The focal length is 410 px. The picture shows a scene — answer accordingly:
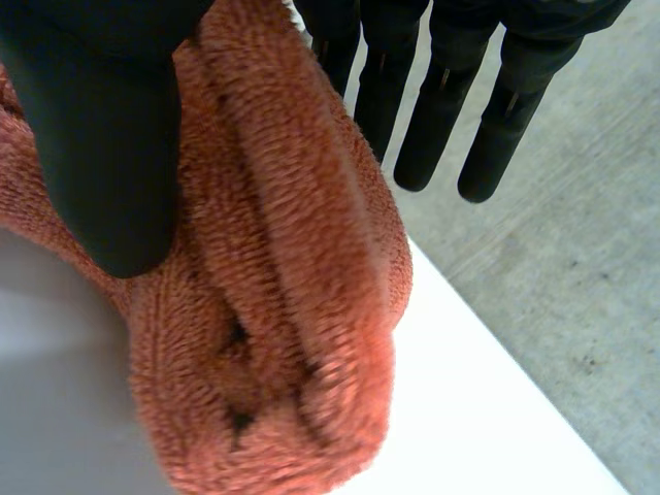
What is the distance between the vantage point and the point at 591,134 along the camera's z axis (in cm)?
56.8

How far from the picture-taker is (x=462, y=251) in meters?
0.644

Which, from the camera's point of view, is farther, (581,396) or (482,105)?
(482,105)

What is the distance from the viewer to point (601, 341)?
0.539 metres

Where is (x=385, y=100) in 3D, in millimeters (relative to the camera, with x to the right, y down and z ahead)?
(23, -55, 157)

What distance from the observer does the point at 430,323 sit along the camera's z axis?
1.318ft

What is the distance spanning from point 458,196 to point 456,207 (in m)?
0.019

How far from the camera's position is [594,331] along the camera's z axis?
544 millimetres

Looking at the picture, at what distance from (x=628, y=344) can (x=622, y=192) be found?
203 mm

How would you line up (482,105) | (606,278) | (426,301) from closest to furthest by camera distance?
(426,301)
(606,278)
(482,105)

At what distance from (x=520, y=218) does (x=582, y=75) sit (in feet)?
0.722

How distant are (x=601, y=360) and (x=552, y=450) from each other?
21.1 centimetres

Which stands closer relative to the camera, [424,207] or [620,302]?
[620,302]

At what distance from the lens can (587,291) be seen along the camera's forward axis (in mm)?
554

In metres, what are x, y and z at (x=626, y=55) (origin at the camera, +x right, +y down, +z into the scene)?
(0.414, -0.261, 0.555)

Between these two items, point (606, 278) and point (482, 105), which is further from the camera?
point (482, 105)

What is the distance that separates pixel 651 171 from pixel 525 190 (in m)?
0.151

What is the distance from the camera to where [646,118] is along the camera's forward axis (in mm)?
538

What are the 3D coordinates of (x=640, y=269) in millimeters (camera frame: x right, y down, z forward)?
(411, 33, 525)

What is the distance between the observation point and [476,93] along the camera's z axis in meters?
0.654

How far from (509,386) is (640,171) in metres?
0.343

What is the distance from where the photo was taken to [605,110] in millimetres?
562

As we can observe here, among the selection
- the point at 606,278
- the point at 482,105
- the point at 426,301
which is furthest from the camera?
the point at 482,105
